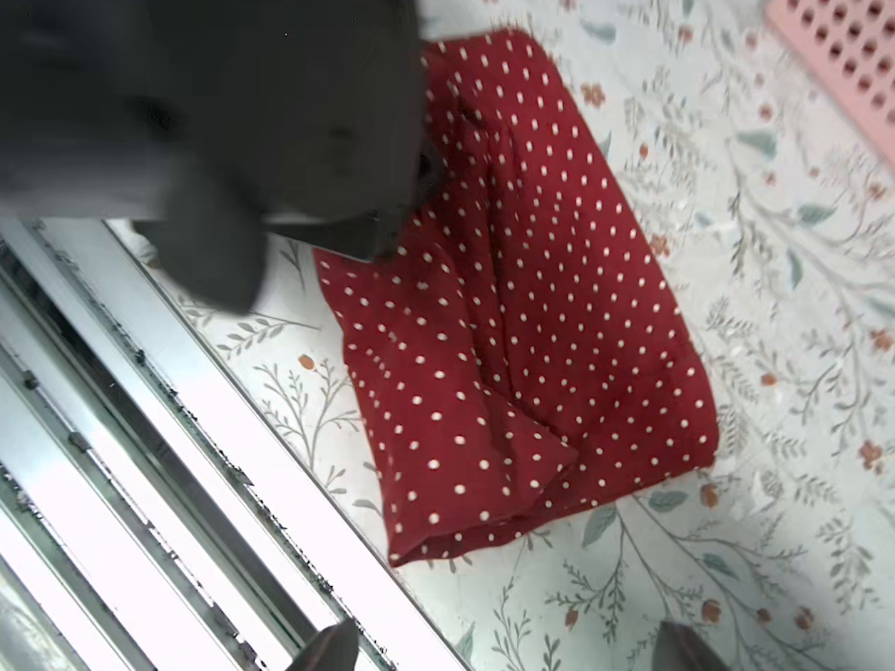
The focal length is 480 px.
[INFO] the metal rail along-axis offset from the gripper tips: 14.1 cm.
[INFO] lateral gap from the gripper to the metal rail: Left: 16.5 cm.
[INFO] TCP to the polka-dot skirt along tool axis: 20.2 cm.
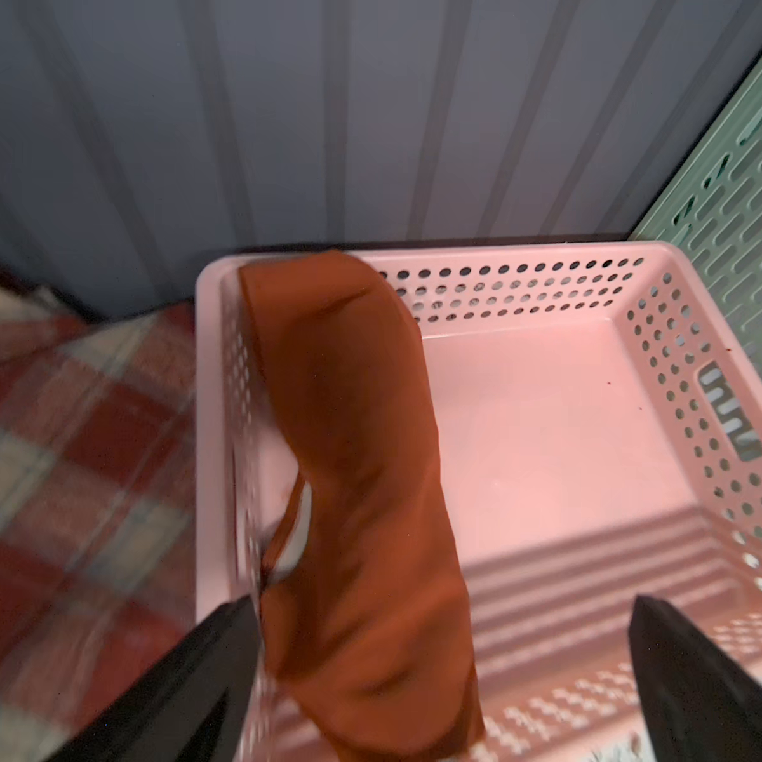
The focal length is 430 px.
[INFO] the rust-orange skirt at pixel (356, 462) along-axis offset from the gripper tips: 11.5 cm.
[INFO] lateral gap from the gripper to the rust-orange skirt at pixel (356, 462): Left: 4.2 cm.
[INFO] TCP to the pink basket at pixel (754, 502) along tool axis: 15.5 cm.
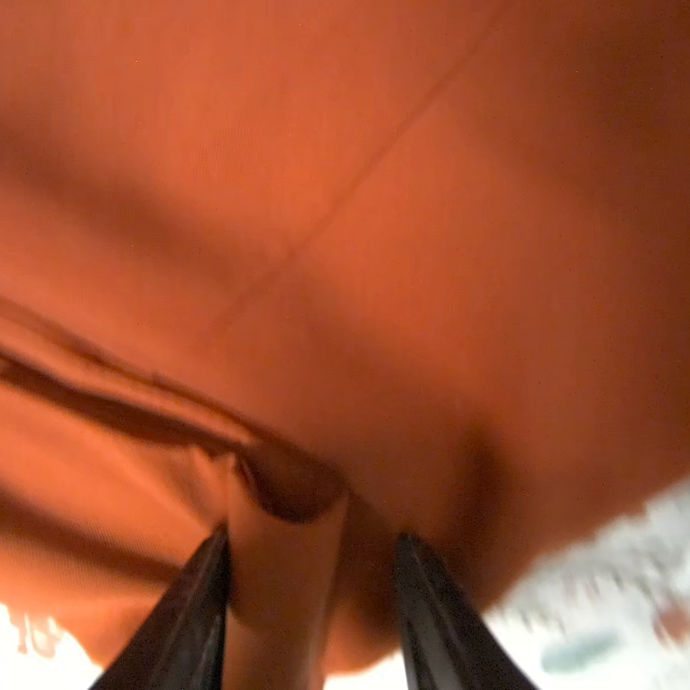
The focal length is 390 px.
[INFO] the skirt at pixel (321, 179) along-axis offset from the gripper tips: 2.0 cm.
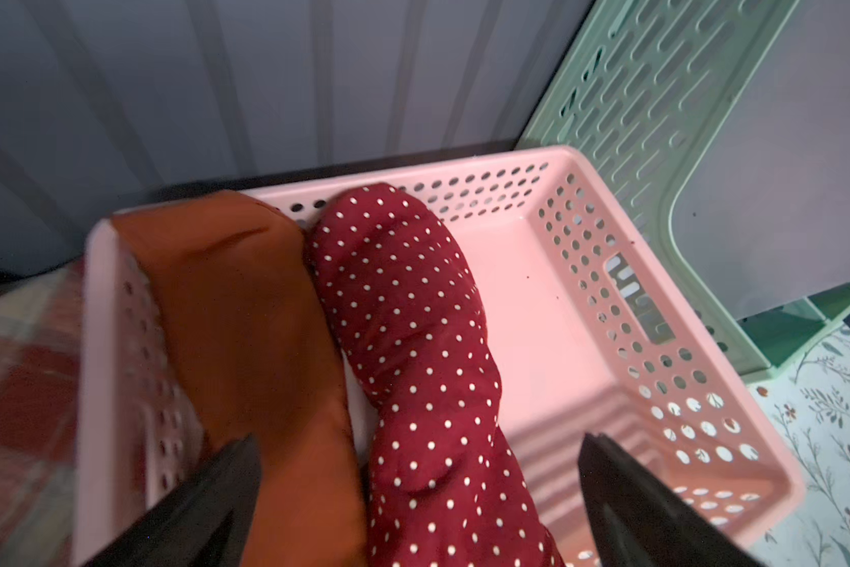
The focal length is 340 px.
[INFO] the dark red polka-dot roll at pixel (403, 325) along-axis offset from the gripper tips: 9.7 cm.
